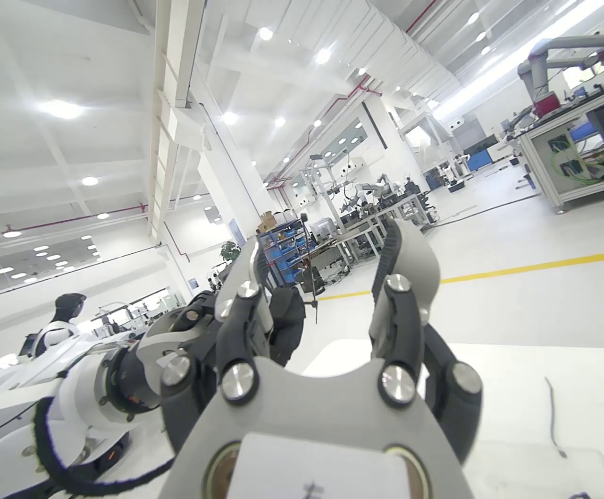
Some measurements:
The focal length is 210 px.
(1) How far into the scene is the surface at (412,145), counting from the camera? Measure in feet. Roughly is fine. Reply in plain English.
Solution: Its depth is about 20 ft.
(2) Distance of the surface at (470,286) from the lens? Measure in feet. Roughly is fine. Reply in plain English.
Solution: Close to 6 ft.
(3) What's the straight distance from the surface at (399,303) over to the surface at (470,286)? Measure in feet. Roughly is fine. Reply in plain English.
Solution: Approximately 7 ft.
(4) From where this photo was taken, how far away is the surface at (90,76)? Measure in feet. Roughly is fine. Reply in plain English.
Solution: Around 9 ft.
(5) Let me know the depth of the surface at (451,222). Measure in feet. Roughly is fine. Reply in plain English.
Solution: Close to 13 ft.
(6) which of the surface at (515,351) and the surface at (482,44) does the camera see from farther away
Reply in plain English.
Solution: That's the surface at (482,44).
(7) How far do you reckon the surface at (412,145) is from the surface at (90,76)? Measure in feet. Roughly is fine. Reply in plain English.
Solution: Looks like 21 ft.
